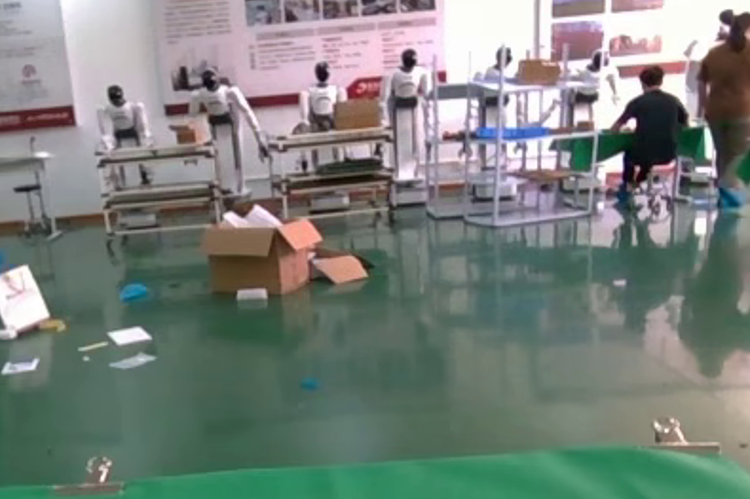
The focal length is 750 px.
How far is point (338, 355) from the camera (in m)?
3.564
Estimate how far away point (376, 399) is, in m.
3.060
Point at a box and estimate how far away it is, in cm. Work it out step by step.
Pixel: (253, 255)
Edges: (210, 260), (306, 257)
Size in pixels = √((306 − 210)² + (260 − 257)²) = 96 px
True size ≈ 58.1 cm
Depth = focal length × true size ÷ size in pixels = 750 × 58.1 ÷ 96 = 453.9 cm
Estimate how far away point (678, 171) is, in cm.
609.6
